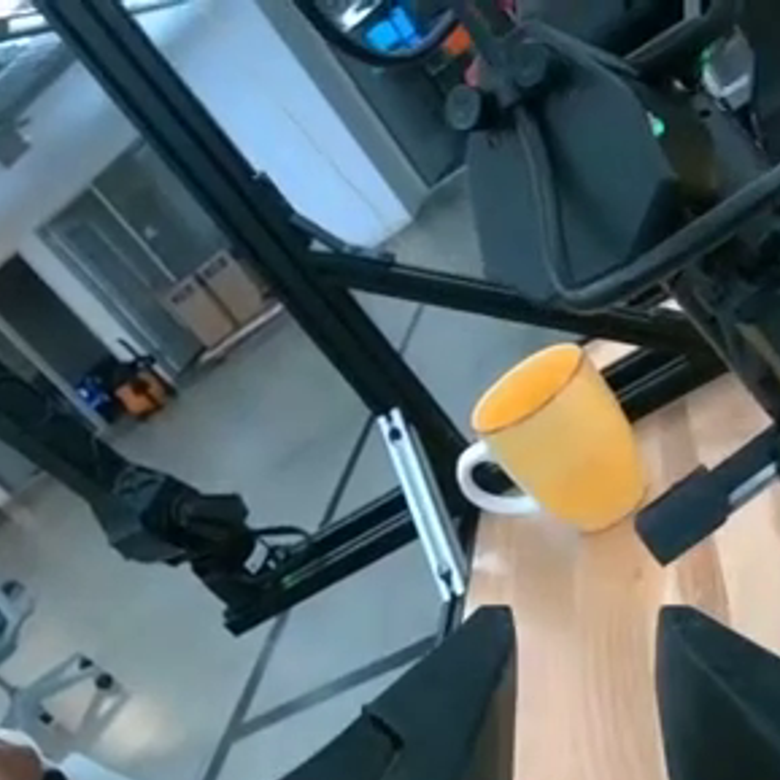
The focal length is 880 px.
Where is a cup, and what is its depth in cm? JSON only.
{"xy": [554, 430], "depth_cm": 52.4}
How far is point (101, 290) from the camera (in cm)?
513.9
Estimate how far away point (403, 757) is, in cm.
6.7
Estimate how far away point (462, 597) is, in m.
0.61
